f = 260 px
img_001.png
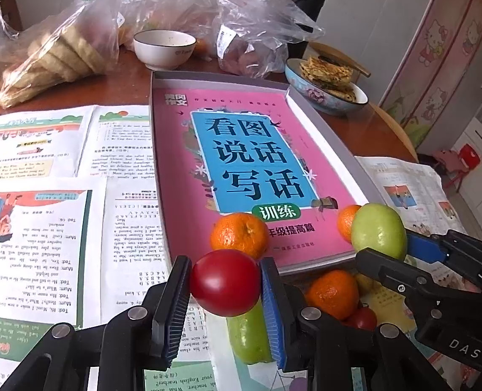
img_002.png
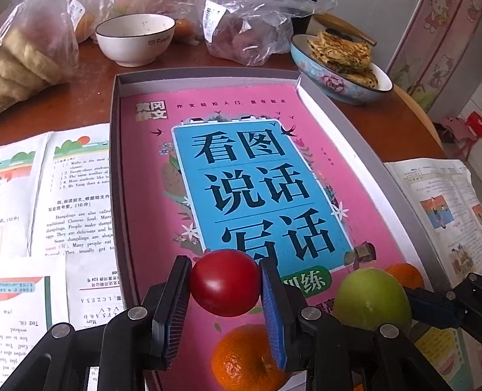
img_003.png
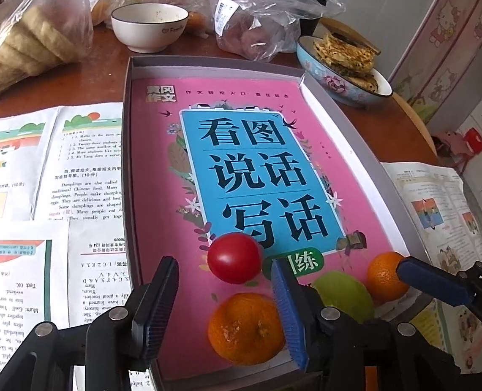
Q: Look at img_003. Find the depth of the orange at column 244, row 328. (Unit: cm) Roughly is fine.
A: 11
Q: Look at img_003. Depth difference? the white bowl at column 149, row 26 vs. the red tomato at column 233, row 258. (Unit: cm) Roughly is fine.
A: 12
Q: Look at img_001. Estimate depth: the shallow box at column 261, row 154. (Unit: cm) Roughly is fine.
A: 30
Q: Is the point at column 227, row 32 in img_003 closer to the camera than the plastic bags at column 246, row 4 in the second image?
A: no
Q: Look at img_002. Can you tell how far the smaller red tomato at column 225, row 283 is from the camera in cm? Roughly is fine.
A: 10
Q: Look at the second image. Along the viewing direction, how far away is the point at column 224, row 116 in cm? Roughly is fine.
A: 26
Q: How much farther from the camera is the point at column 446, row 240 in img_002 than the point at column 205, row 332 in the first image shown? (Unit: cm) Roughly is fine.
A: 8
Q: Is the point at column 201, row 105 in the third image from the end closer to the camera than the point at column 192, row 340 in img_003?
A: no
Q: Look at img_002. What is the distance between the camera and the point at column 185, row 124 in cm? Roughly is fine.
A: 24
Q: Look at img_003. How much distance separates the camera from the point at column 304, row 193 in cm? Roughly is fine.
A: 22
